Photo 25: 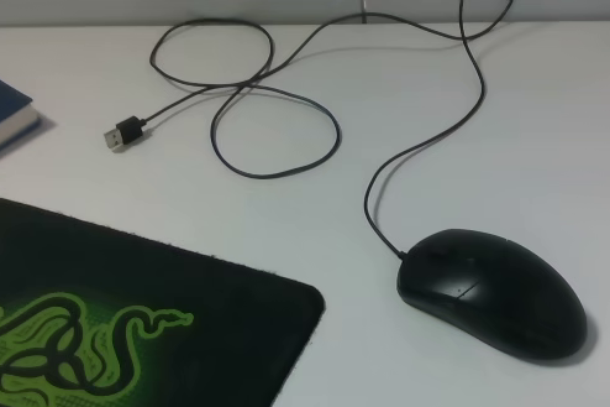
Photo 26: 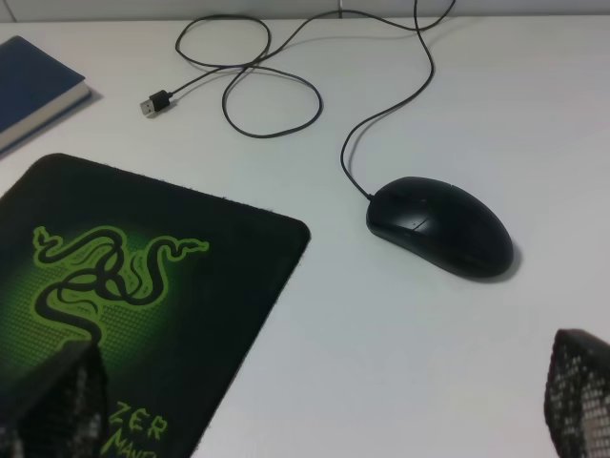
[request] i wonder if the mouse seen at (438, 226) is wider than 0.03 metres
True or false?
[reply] true
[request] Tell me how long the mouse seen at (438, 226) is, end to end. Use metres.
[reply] Somewhere around 0.111 metres.
